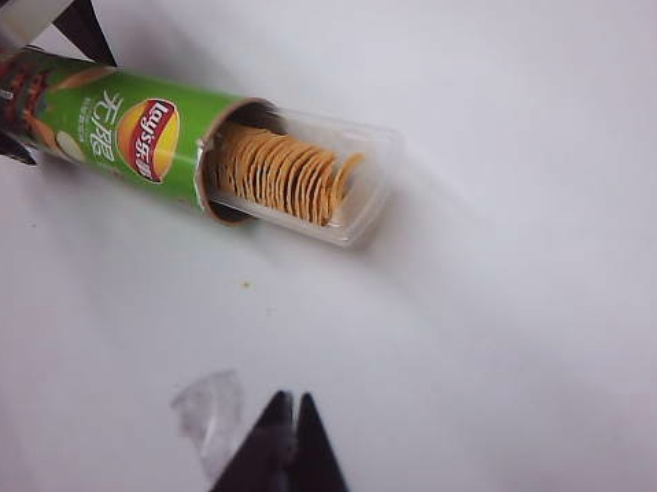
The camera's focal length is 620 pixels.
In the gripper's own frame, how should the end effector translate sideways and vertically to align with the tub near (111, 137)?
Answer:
Left 12.0 cm, then down 7.8 cm.
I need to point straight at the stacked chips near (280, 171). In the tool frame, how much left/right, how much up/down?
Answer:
Left 2.8 cm, then down 7.7 cm.
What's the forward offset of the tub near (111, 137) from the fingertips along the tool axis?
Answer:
22.0 cm.
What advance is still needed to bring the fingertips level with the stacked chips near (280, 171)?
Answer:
18.6 cm.
